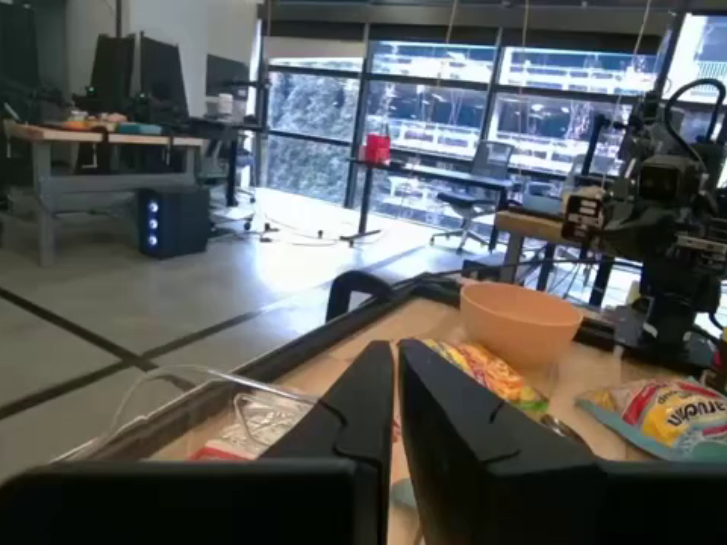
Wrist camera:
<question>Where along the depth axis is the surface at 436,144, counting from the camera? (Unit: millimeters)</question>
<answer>About 4940 millimeters from the camera.</answer>
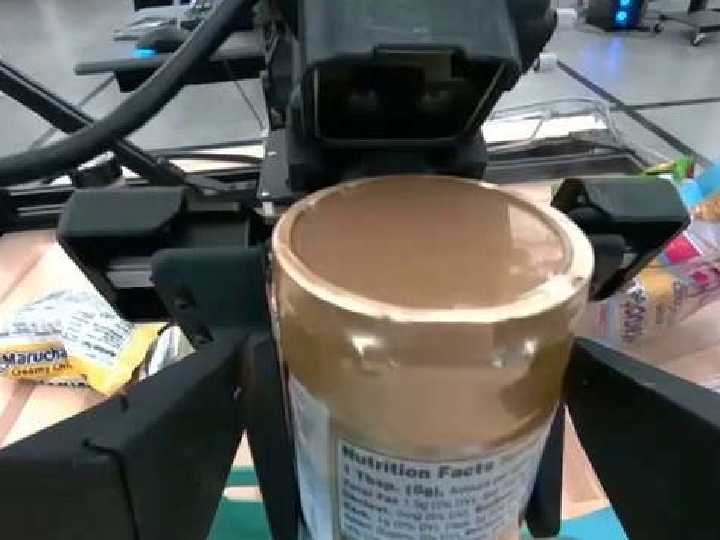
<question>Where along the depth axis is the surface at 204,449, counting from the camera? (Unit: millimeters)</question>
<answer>About 82 millimeters from the camera.</answer>
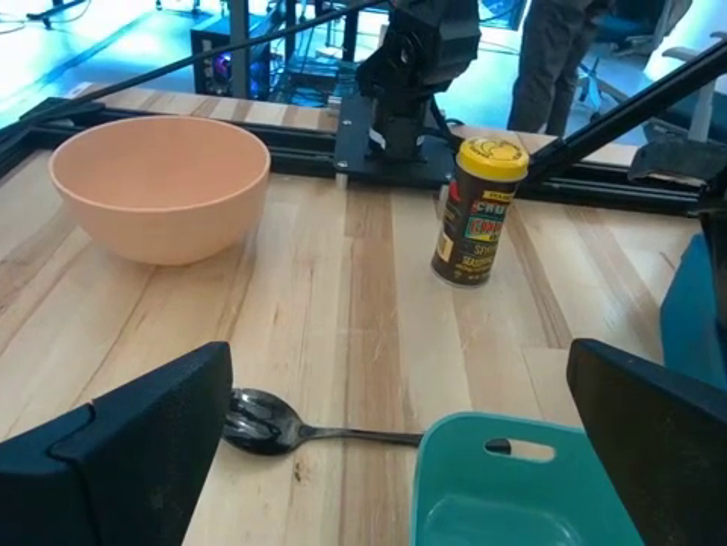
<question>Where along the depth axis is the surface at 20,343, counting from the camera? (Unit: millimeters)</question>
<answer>About 301 millimeters from the camera.</answer>
